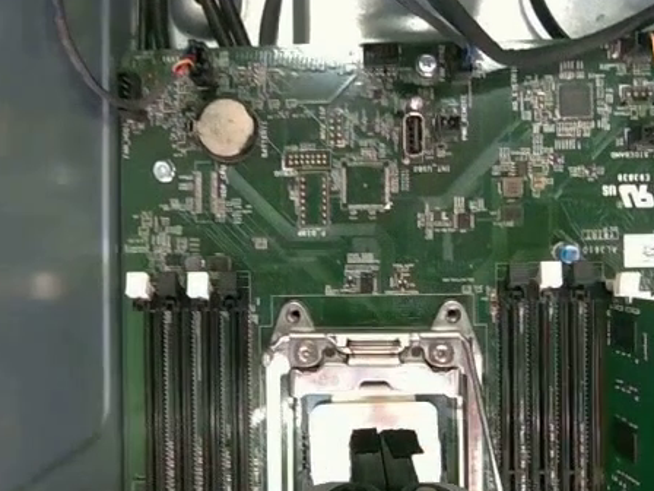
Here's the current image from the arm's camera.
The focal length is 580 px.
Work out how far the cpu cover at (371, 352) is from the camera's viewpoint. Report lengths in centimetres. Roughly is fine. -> 20 cm, roughly.
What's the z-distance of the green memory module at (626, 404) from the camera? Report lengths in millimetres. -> That's 179 mm.
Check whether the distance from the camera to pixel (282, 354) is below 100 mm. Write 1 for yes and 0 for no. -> 0
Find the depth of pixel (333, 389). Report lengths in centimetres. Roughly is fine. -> Looks like 20 cm.
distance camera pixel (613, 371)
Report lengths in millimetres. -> Close to 186 mm.
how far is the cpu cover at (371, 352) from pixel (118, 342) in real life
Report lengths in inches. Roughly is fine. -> That's roughly 4 in.
